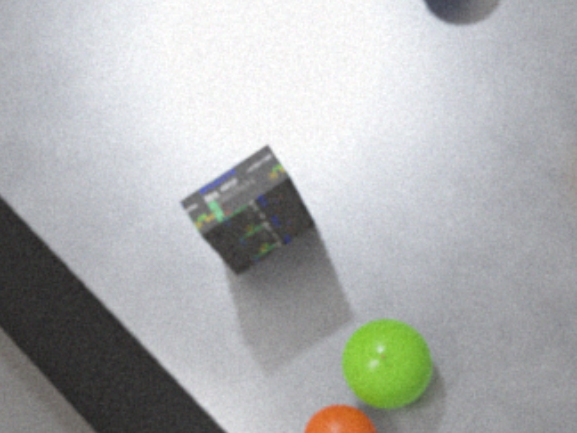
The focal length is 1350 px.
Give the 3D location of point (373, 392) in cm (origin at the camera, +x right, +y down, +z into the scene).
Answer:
(7.4, 15.6, 119.8)

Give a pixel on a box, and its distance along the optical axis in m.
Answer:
(250, 211), 1.158 m

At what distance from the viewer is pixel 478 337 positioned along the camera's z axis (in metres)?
1.259

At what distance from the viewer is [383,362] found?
119.0 centimetres

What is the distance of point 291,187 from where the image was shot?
116.7 cm

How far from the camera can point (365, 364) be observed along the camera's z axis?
1.194 metres

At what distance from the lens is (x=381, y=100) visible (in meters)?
1.328

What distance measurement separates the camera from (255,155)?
1.150 metres

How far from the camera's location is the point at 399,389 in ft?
3.916

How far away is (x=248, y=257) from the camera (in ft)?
4.171
